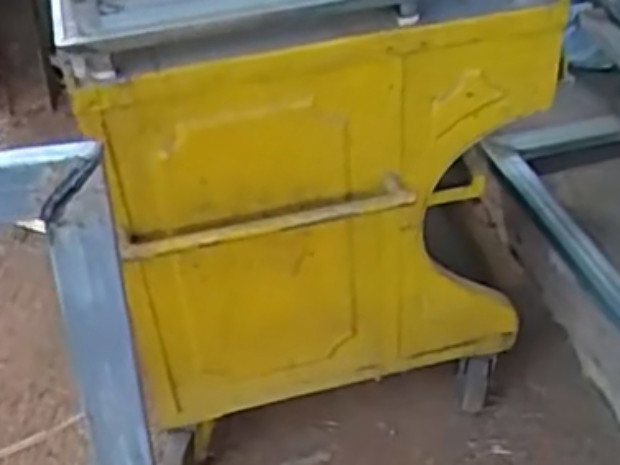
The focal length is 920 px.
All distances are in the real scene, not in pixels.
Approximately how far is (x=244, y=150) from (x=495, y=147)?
90.8 centimetres

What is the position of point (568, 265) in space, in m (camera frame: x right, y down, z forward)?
(0.485, 0.062, 1.714)

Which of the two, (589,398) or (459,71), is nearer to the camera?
(459,71)

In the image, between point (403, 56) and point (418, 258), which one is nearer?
point (403, 56)

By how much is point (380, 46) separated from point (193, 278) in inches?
16.47

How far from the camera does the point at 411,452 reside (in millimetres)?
1578

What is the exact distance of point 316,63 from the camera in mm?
1138

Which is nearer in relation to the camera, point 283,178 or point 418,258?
point 283,178

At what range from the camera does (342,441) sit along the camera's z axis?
1.615 metres

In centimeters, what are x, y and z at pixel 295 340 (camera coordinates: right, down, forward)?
(-2.3, 17.0, 144.3)

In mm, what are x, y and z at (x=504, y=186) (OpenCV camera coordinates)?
(391, -93, 1844)

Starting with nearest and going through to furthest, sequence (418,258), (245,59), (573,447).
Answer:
(245,59), (418,258), (573,447)

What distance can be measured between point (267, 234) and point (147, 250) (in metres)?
0.157

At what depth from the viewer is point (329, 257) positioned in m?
1.316

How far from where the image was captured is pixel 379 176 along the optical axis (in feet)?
4.097

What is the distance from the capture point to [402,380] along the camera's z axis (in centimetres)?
165.5

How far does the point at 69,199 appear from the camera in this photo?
81.3 cm

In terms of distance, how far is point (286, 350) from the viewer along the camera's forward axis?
1.457m

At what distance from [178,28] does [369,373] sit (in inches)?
28.86

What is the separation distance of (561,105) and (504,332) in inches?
25.26

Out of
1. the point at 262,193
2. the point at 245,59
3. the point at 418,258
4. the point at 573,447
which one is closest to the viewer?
the point at 245,59

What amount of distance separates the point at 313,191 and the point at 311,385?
0.430m

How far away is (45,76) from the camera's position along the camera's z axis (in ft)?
7.493
